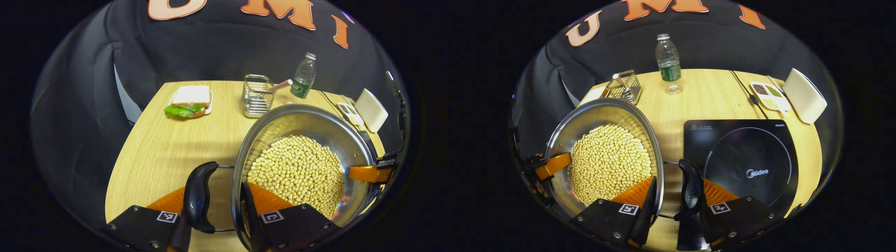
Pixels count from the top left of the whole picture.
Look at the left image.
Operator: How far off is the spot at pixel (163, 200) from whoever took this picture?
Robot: roughly 3.4 in
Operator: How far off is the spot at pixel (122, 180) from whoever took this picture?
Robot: roughly 6.0 in
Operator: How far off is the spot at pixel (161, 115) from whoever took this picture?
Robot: roughly 11.3 in
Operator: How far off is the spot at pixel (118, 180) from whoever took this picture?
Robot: roughly 5.9 in
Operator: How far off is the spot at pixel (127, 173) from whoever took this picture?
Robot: roughly 6.6 in
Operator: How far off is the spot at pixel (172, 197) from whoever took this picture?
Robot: roughly 3.8 in
